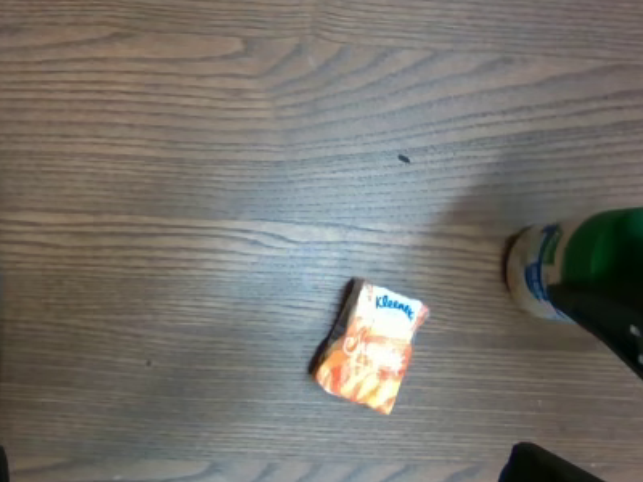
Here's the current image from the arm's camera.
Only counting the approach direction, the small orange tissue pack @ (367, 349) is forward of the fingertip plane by 0.20 m.
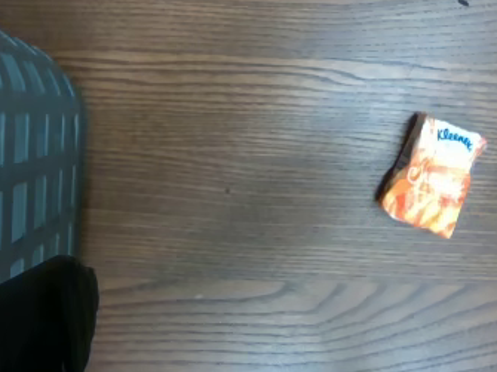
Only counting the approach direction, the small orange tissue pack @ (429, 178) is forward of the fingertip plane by 0.20 m.
